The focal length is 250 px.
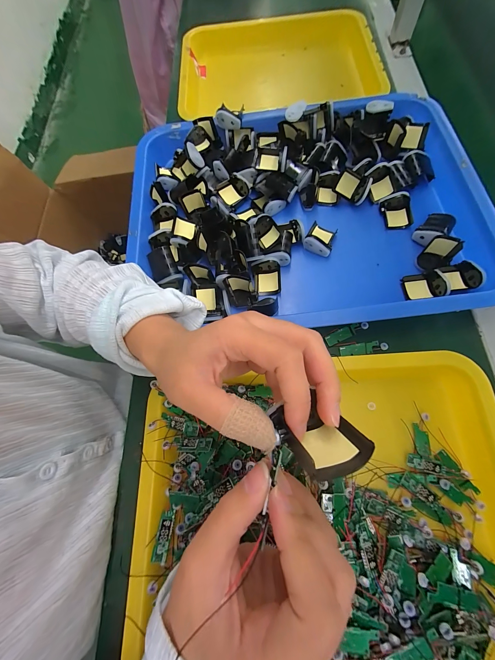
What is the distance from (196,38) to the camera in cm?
46.9

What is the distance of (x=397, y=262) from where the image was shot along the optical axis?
1.006 feet

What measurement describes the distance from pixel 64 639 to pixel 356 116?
0.618 meters

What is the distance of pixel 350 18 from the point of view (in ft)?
1.350

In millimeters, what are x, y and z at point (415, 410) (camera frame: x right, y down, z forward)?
(174, 81, 252)

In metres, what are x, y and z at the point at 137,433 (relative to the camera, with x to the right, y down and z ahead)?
(-0.113, 0.108, 0.284)

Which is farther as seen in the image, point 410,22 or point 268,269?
point 410,22

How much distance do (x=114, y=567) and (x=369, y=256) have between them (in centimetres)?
42.1

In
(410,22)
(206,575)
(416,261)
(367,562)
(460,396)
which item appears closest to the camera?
(206,575)

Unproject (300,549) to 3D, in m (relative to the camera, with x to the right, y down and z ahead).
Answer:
(0.021, 0.084, 0.100)

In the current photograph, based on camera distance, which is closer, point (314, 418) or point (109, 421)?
point (314, 418)

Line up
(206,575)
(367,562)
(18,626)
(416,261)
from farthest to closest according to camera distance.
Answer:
1. (416,261)
2. (367,562)
3. (18,626)
4. (206,575)

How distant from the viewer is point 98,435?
27.4cm

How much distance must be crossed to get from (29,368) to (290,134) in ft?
1.336

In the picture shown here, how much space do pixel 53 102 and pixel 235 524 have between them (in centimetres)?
271.9

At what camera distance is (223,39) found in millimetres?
467

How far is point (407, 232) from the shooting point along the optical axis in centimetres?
31.3

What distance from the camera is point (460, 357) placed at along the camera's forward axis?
23.7 cm

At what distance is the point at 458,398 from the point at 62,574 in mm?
356

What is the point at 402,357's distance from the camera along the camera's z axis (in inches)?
9.72

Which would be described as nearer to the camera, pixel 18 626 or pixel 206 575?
pixel 206 575

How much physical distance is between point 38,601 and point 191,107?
25.34 inches

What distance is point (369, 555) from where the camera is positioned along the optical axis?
0.206m
